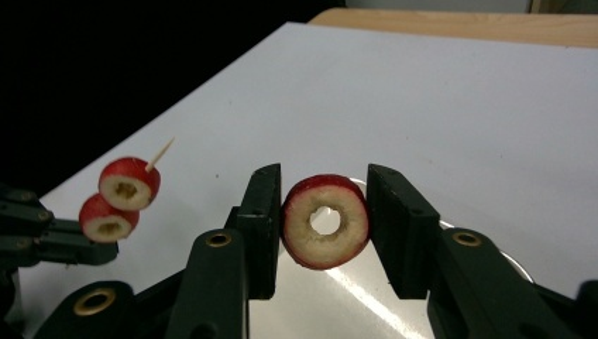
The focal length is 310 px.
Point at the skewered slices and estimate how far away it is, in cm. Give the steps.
Location: (120, 201)
Edge pixels: (129, 157), (129, 211)
Size in the image = 211 - 157 = 54 px
True size ≈ 3.2 cm
Depth = focal length · true size / size in the image = 310 · 3.2 / 54 = 18.4 cm
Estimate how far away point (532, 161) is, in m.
0.21
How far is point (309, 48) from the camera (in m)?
0.45
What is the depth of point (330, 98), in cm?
34.6
